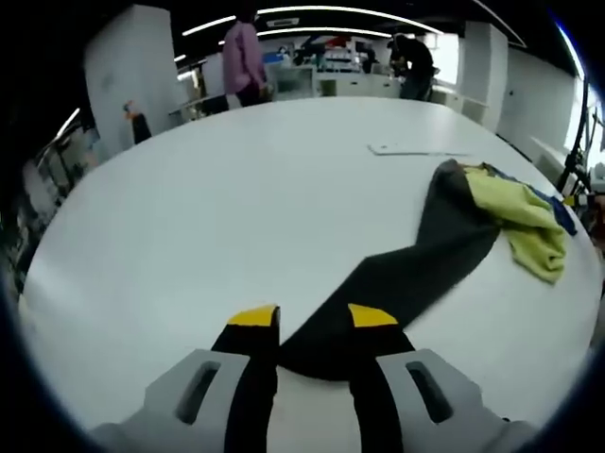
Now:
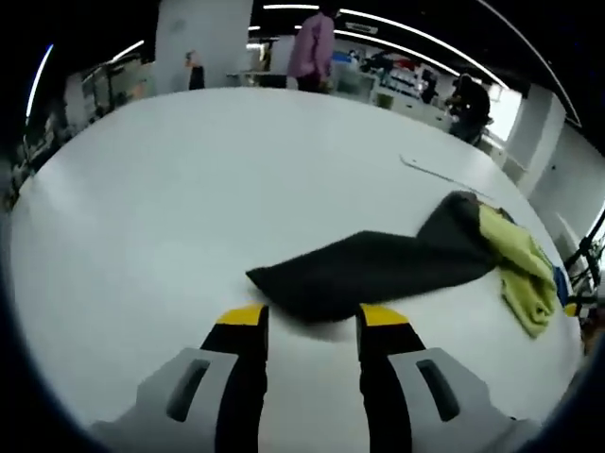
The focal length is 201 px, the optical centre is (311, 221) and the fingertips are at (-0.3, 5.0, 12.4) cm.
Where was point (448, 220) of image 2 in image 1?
[441, 203]
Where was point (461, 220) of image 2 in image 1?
[452, 196]
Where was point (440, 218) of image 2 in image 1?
[433, 204]
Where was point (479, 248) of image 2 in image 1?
[479, 221]
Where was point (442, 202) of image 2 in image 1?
[431, 187]
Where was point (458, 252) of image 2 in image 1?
[463, 236]
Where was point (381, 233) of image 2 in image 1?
[382, 255]
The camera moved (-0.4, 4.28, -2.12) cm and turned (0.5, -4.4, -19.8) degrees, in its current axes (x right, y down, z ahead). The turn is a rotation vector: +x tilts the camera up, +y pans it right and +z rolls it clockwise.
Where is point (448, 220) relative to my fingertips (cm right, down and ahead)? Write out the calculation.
Same point in image 1: (441, 203)
Lens distortion: too large to triangulate
Depth ≈ 23.9 cm
Right of the camera ≈ 19.6 cm
Down from the camera ≈ -0.2 cm
From the fingertips = (right, down, depth) - fingertips = (19.6, -0.2, 23.9) - (-0.3, 5.0, 12.4) = (19.9, -5.2, 11.5) cm
Is that point where the fingertips would close? no
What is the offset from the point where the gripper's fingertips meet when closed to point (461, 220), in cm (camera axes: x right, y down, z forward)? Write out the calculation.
Same point in image 1: (452, 196)
Lens distortion: too large to triangulate
Depth ≈ 23.8 cm
Right of the camera ≈ 22.4 cm
Down from the camera ≈ -0.2 cm
From the fingertips = (right, down, depth) - fingertips = (22.4, -0.2, 23.8) - (-0.3, 5.0, 12.4) = (22.7, -5.2, 11.4) cm
Is that point where the fingertips would close? no
